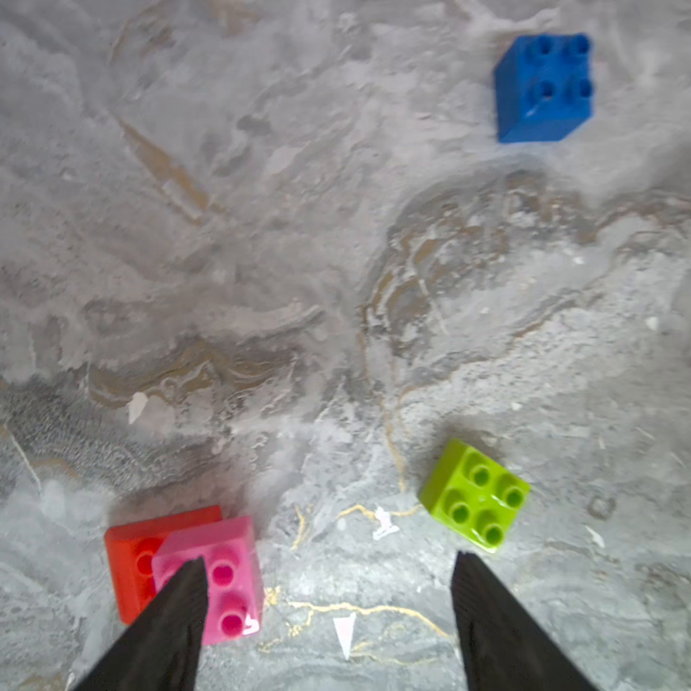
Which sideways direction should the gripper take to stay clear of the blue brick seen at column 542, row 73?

left

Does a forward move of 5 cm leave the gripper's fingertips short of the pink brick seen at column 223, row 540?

no

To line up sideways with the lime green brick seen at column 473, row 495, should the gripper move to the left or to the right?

right

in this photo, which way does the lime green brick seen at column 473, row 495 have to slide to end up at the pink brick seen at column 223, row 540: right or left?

left

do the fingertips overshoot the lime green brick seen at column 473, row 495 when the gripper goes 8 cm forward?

yes

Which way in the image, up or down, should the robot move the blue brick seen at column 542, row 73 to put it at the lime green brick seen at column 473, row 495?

down

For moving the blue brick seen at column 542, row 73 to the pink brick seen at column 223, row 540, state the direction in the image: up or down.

down

